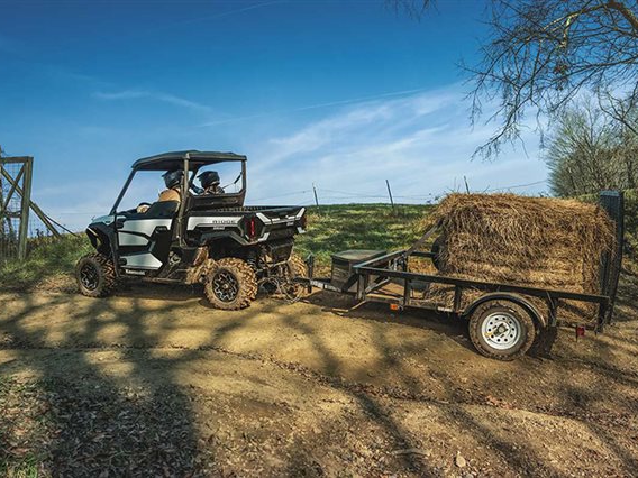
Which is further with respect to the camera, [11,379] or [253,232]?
[253,232]

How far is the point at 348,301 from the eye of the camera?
8836 mm

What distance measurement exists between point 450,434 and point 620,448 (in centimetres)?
152

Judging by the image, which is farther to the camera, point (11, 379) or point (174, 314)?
point (174, 314)

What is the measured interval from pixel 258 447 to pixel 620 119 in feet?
37.4

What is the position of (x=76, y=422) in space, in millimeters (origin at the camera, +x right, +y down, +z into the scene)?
(-1804, 1368, 3681)

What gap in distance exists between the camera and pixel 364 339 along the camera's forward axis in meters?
6.66

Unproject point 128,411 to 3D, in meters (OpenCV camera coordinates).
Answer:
(-1.50, 1.36, 3.90)

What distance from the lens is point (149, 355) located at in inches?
231

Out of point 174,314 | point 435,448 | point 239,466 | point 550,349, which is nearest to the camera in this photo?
point 239,466

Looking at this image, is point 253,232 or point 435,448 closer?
point 435,448

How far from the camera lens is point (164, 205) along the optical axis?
26.9 ft

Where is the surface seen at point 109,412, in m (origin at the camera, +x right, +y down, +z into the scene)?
(-1.64, 1.36, 3.86)

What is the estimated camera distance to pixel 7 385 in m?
4.09

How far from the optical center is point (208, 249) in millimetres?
8124

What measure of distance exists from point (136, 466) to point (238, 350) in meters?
3.05

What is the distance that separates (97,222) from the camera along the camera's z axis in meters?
8.99

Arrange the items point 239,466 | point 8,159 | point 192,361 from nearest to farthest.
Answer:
point 239,466 → point 192,361 → point 8,159

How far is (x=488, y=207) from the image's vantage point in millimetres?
6272

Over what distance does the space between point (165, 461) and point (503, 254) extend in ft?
15.3

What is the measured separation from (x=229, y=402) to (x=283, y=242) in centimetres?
448

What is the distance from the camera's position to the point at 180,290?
9.67 m

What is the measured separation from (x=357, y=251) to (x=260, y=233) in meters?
1.62
